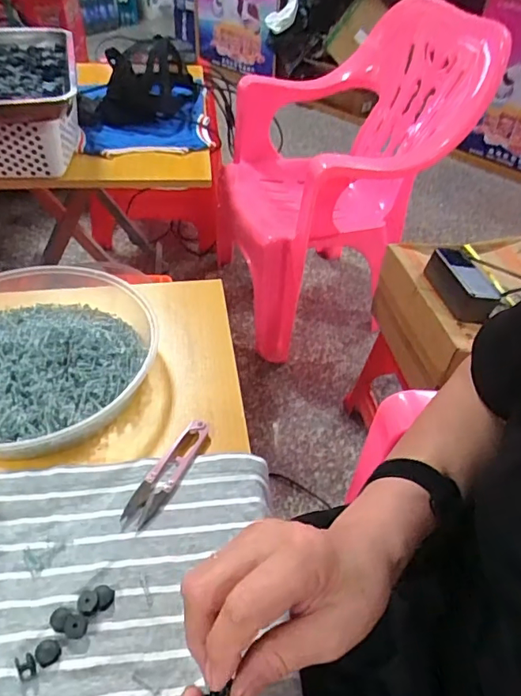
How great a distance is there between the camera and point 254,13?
88.03 inches

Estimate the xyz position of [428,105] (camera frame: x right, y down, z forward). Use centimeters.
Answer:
(35.7, -51.4, 109.9)

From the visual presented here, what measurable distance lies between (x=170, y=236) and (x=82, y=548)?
1.330 m

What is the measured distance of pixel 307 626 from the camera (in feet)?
0.877

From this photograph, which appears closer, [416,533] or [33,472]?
[416,533]

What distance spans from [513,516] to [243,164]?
1.141 metres

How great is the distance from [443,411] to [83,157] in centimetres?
73.9

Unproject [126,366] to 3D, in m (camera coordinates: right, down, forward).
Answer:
(-0.122, 0.017, 0.473)

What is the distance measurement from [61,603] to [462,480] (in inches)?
11.21

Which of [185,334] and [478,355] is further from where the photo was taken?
[185,334]

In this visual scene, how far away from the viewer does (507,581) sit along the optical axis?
310 mm

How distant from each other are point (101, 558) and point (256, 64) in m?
2.637

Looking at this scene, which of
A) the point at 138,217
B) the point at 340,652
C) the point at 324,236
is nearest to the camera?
the point at 340,652

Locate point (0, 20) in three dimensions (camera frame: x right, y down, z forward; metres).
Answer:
(-0.764, -0.960, 1.513)

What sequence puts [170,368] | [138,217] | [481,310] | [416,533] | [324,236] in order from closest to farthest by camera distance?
[416,533] → [170,368] → [481,310] → [324,236] → [138,217]

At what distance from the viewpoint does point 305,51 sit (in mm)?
2273

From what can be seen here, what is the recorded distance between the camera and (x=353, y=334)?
1.334 m

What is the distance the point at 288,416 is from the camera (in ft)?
3.741

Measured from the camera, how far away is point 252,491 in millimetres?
413

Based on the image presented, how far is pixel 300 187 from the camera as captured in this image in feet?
4.187

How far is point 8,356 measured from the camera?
456 millimetres

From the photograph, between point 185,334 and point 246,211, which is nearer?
point 185,334

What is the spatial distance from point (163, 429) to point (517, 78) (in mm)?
1887
